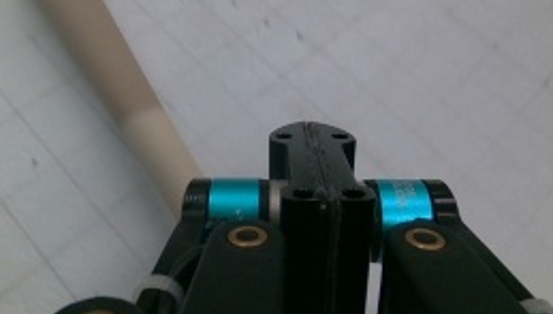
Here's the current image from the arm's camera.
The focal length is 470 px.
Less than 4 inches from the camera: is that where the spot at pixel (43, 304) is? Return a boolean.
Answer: False
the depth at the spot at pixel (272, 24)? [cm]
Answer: Around 18.2 centimeters
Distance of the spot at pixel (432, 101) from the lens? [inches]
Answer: Around 7.0 inches
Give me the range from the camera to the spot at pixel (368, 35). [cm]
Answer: Around 18.6 centimeters
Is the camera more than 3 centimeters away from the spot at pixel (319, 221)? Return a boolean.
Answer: True
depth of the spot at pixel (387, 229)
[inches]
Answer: Around 3.0 inches
